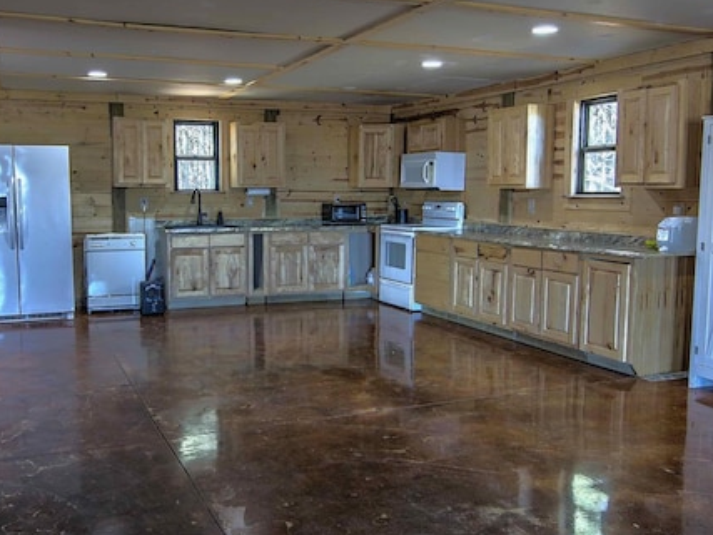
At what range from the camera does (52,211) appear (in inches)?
275

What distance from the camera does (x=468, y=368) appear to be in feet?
17.9

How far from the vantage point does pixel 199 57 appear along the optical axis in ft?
18.5

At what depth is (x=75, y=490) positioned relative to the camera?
3131mm

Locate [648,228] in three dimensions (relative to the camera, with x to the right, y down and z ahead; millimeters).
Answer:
(2354, -320, 5788)

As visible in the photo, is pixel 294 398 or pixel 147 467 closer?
pixel 147 467

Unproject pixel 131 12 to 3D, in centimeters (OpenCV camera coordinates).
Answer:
(-139, -157, 418)

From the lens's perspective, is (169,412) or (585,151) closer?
(169,412)

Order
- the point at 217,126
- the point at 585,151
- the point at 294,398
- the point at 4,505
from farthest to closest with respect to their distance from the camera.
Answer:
the point at 217,126 → the point at 585,151 → the point at 294,398 → the point at 4,505

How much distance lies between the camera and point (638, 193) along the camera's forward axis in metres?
5.86

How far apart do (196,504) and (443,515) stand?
107 centimetres

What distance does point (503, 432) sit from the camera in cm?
406

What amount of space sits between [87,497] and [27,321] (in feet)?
14.7

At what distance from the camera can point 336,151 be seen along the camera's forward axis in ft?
29.7

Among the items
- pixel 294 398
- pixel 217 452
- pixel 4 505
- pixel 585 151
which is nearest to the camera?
pixel 4 505

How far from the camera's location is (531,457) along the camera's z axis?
368 centimetres

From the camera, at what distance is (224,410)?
4288mm

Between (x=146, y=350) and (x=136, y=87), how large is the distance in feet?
10.2

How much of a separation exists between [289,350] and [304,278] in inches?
93.1

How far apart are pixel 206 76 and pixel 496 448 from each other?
178 inches

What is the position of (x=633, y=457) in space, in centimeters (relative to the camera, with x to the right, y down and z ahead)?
(143, 98, 372)

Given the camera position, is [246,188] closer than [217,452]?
No

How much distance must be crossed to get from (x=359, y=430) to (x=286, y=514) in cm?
109
